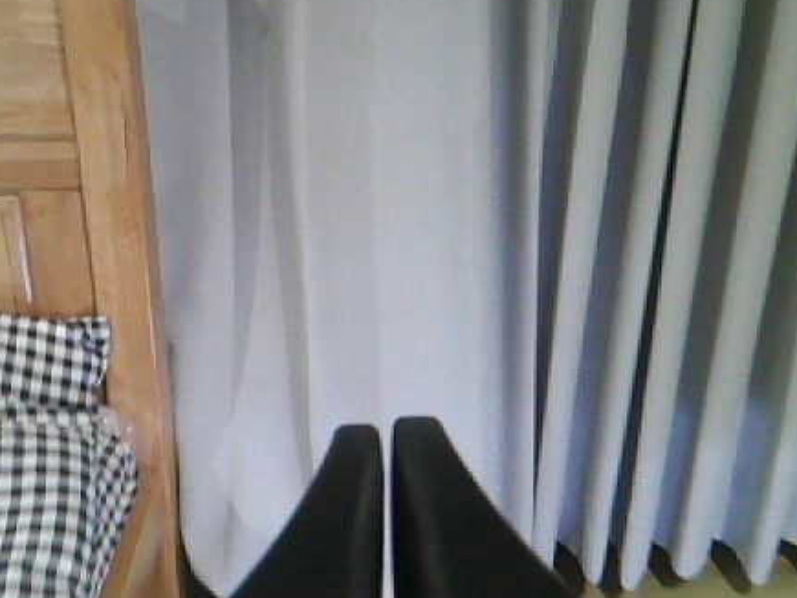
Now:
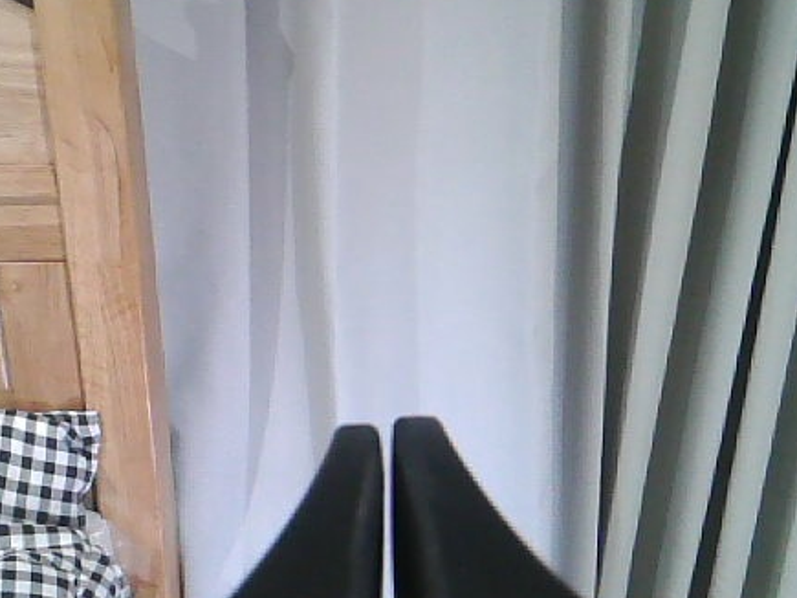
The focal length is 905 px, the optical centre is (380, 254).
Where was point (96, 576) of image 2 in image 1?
[109, 449]
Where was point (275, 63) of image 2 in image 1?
[253, 27]
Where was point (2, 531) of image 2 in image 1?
[30, 412]
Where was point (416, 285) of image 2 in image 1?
[373, 216]
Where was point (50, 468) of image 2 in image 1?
[68, 364]
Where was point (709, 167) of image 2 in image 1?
[623, 121]
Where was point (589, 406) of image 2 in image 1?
[523, 326]
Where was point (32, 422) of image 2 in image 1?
[52, 326]
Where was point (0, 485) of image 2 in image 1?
[28, 376]
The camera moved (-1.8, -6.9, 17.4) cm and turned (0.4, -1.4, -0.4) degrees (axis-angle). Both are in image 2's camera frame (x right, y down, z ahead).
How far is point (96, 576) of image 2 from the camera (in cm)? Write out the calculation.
In image 1: (109, 449)
Lens distortion: small
With the camera's turn undone = (109, 449) rotated by (-0.4, 1.4, 0.4) degrees = (131, 452)
Shift in y = 452 − 576 = -124 px
Pixels from centre = 452 − 254 = 198 px
Depth = (focal length × move down − pixels from centre × move ahead) ÷ shift = (905 × (-6.9) − 198 × 17.4) ÷ (-124) = (-6244.5 − 3445.2) ÷ (-124) = -9689.7 ÷ (-124) = 78.1 cm
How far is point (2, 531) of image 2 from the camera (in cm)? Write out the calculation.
In image 1: (30, 412)
Lens distortion: small
With the camera's turn undone = (30, 412) rotated by (-0.4, 1.4, 0.4) degrees = (54, 415)
Shift in y = 415 − 531 = -116 px
Pixels from centre = 415 − 254 = 161 px
Depth = (focal length × move down − pixels from centre × move ahead) ÷ shift = (905 × (-6.9) − 161 × 17.4) ÷ (-116) = (-6244.5 − 2801.4) ÷ (-116) = -9045.9 ÷ (-116) = 78.0 cm
